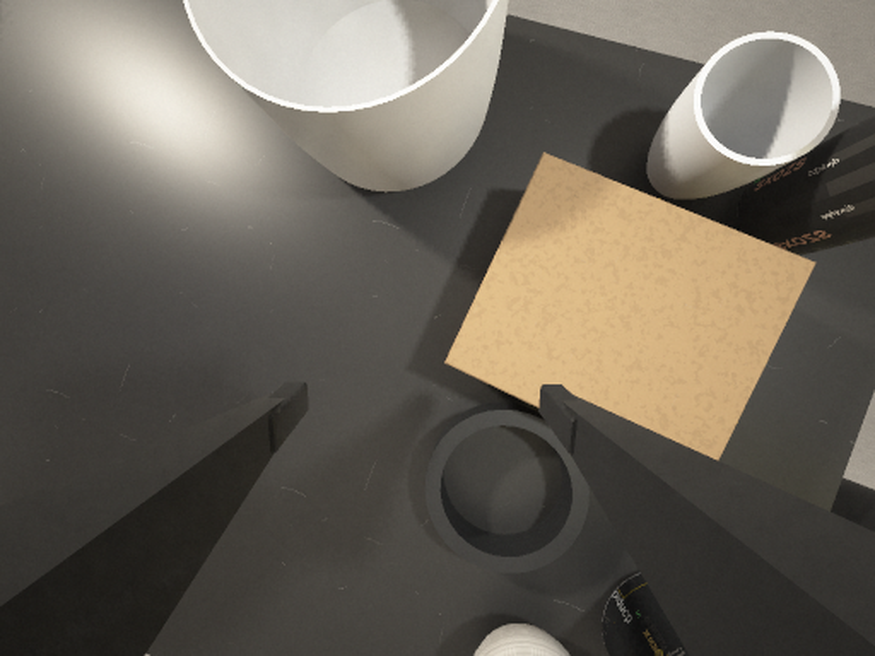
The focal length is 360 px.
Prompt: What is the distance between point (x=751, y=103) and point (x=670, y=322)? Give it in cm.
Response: around 13 cm

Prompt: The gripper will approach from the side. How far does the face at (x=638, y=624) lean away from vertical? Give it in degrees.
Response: around 0°

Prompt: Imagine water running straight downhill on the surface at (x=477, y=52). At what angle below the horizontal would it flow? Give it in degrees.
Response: around 90°

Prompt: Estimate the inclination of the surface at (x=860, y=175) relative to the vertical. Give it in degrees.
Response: around 0°

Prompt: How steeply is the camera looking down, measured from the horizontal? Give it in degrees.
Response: around 84°

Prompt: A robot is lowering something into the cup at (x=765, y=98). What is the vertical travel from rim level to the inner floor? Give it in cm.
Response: around 6 cm

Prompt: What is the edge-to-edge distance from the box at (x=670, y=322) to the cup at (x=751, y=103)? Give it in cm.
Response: around 2 cm

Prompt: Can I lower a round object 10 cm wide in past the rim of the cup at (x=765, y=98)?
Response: nope

